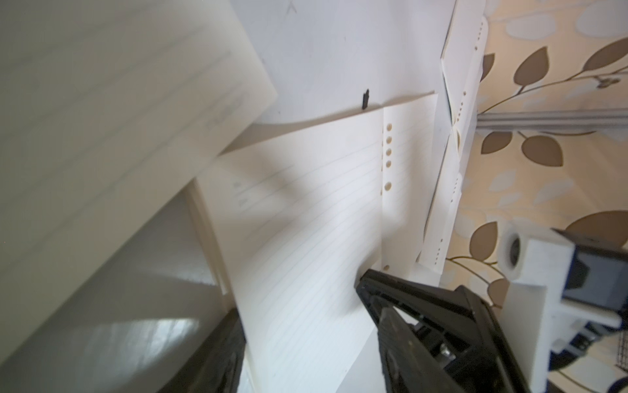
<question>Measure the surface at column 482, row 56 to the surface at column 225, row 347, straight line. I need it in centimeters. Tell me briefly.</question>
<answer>About 62.1 cm apart.</answer>
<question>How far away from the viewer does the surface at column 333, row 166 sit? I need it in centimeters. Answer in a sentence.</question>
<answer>It's 13.1 cm away.</answer>
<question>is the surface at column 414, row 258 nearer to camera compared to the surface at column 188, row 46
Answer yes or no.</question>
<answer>No</answer>
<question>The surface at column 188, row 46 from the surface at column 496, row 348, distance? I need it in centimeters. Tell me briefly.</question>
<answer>20.8 cm or so.</answer>
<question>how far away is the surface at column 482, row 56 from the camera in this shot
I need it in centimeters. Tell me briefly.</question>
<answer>Roughly 45.0 cm.</answer>
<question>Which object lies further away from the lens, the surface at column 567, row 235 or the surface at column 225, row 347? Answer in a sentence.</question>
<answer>It would be the surface at column 567, row 235.</answer>
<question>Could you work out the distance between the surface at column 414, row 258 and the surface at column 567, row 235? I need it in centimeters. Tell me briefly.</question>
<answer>Looks like 22.4 cm.</answer>
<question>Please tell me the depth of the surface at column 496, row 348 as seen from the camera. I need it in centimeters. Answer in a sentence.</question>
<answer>The depth is 13.3 cm.</answer>
